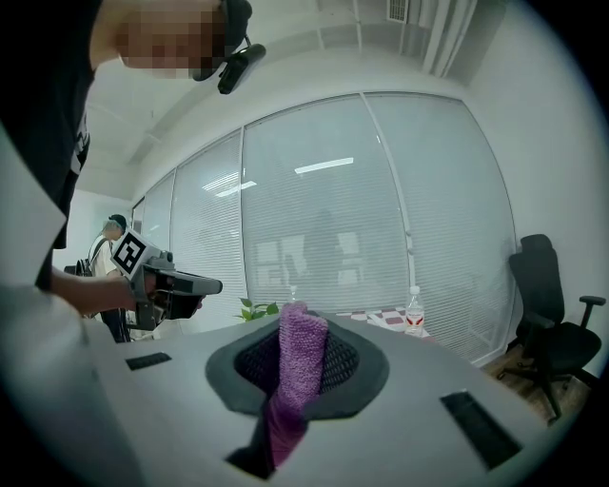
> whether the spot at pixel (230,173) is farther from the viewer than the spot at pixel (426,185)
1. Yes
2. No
1. Yes
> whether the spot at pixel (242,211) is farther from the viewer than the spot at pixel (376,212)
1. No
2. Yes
2. Yes
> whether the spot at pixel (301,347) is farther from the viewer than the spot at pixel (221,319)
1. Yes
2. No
2. No
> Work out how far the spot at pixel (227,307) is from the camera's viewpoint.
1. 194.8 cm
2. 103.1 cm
2. 103.1 cm
